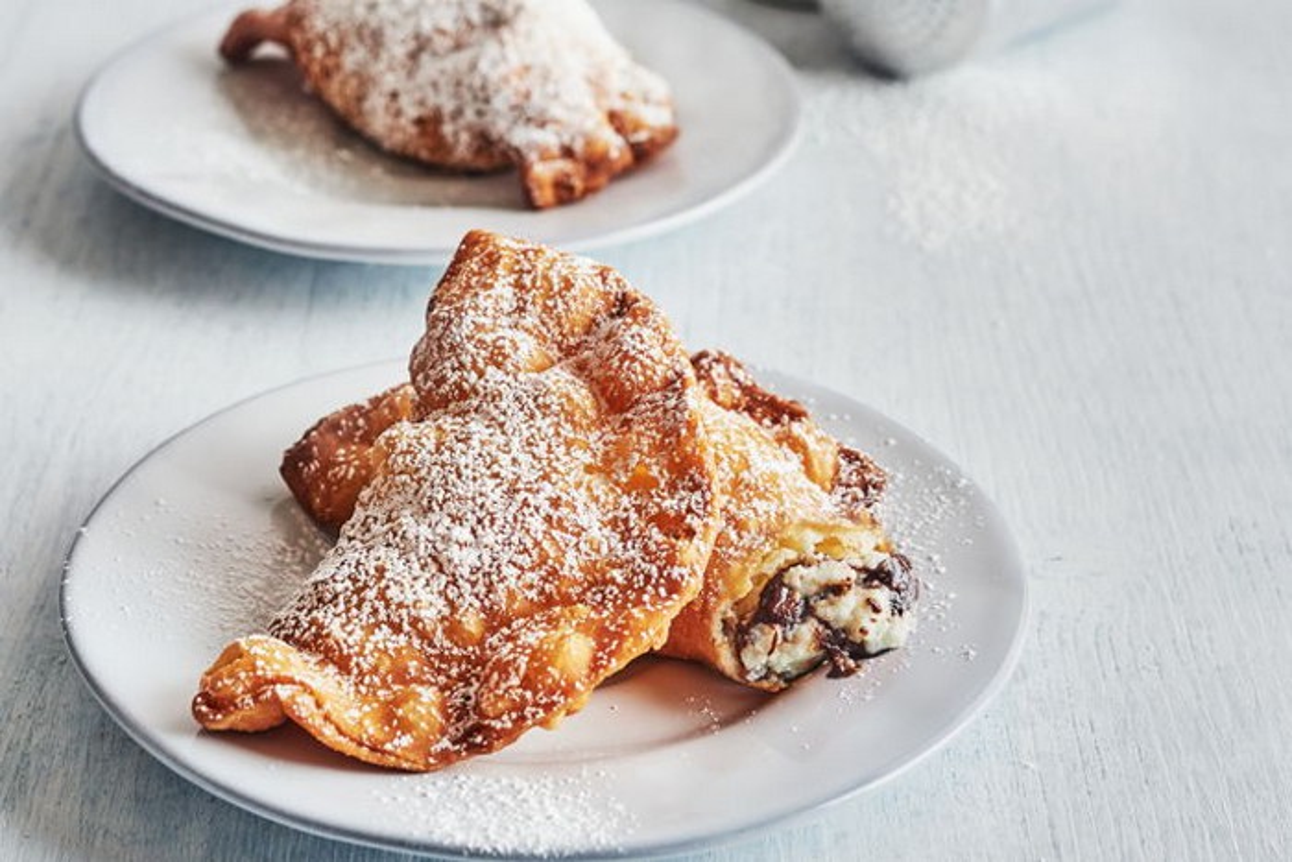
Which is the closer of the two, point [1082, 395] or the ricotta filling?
ricotta filling
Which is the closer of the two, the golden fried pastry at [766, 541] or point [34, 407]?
golden fried pastry at [766, 541]
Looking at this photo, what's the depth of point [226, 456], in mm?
615
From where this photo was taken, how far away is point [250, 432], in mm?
624
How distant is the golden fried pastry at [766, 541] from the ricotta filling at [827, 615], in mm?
19
